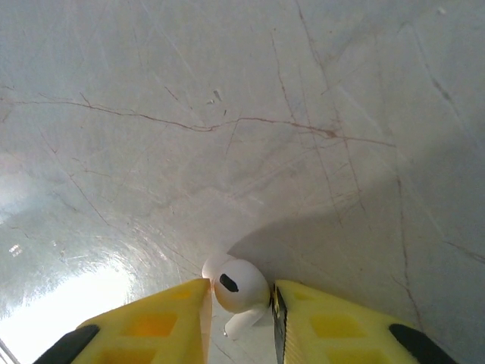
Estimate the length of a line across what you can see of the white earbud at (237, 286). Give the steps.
Real size ≈ 2.4 cm
Edges: (225, 254), (252, 324)
Apparent size = sqrt((252 - 225)^2 + (324 - 254)^2) = 75 px
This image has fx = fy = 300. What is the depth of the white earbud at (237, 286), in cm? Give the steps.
Distance from the camera = focal length * real size / apparent size = 300 * 2.4 / 75 = 9.6 cm
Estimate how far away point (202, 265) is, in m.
0.11
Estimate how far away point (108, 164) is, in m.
0.12
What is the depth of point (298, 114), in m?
0.08
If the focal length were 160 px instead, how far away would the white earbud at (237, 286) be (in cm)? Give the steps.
Distance from the camera = focal length * real size / apparent size = 160 * 2.4 / 75 = 5.1 cm
